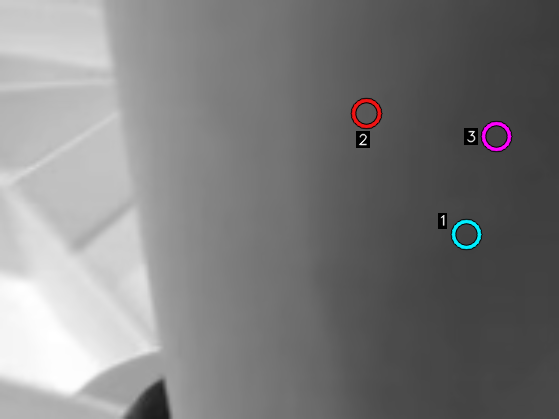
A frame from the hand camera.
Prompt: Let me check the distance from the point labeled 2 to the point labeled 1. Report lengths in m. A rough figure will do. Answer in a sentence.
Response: The 3D distance between the point labeled 2 and the point labeled 1 comes to 0.01 meters.

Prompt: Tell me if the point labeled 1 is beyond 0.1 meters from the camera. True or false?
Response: false

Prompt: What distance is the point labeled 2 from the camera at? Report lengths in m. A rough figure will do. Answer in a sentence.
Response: The point labeled 2 appears at a camera distance of 0.04 meters.

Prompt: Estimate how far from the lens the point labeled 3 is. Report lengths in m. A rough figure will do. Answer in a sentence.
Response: The z-distance from the camera to the point labeled 3 is 0.04 meters.

